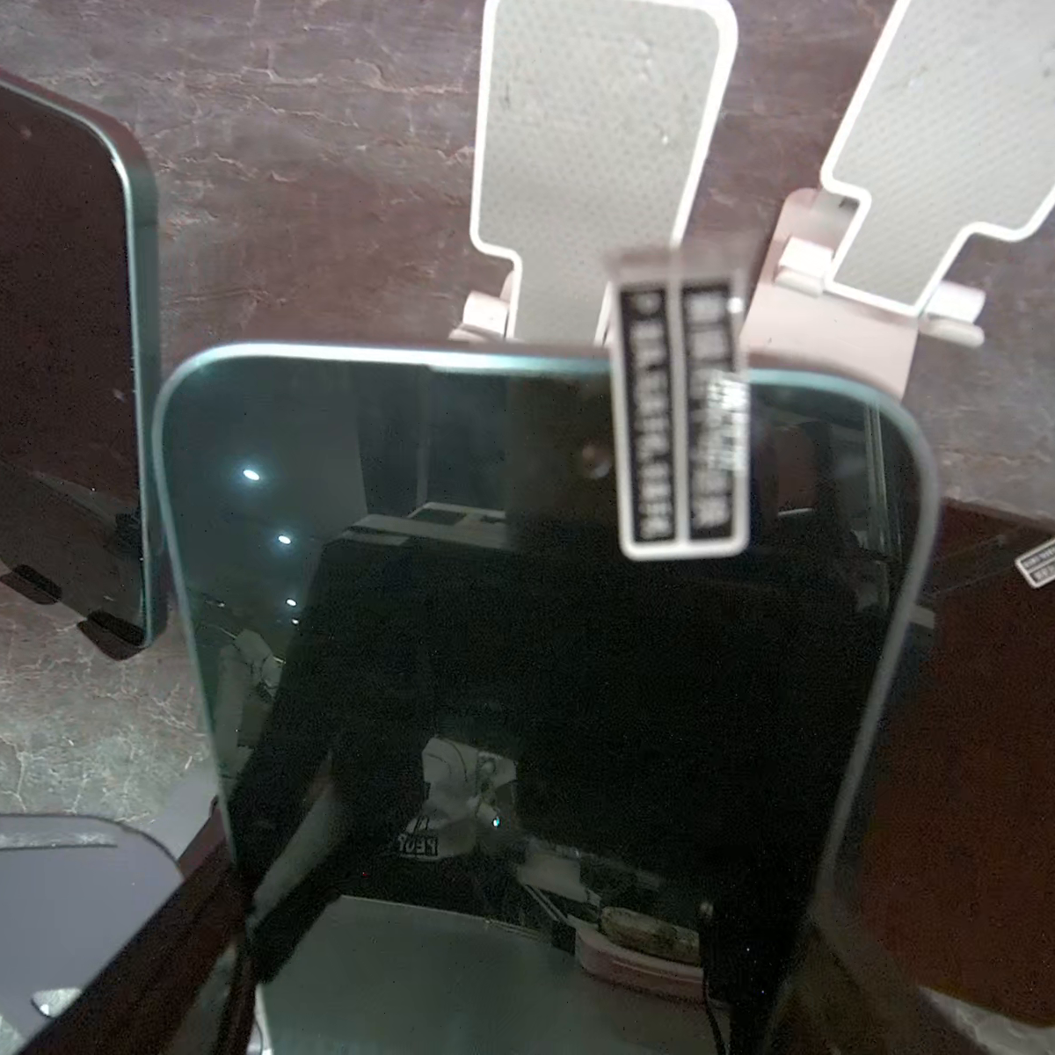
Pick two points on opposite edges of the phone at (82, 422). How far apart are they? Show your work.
Actual span: about 15.1 cm
Edge pixels: (7, 74), (132, 652)
Apparent span = sqrt((132 - 7)^2 + (652 - 74)^2) = 591 px
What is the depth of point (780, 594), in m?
0.05
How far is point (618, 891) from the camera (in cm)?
6.7
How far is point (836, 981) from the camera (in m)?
0.06
